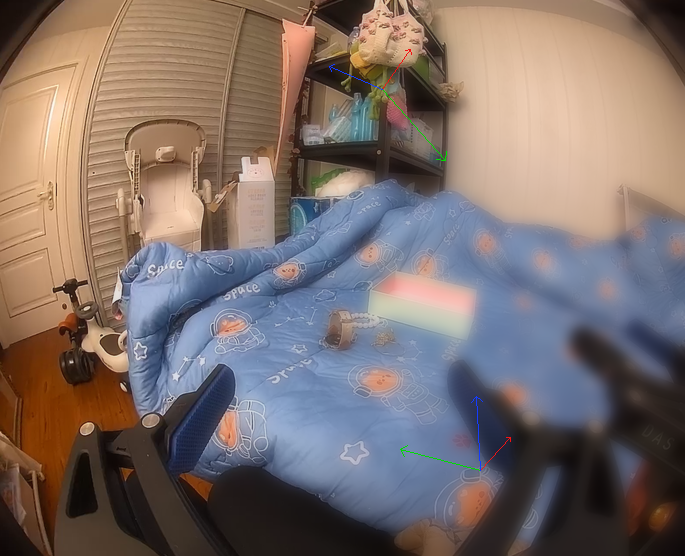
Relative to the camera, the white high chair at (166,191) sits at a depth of 118.7 centimetres.
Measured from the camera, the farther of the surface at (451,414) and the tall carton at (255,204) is the tall carton at (255,204).
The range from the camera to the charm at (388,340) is 42.7 centimetres.
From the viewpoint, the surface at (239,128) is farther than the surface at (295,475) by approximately 128.3 centimetres.
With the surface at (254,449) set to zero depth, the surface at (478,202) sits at 119.5 centimetres.
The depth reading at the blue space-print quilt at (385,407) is 27.0 centimetres.
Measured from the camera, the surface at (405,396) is 29.1 centimetres away.
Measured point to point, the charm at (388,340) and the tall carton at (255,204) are 56.8 centimetres apart.
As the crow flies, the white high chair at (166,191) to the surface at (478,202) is 181.4 centimetres.
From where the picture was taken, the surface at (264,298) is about 49.9 centimetres away.
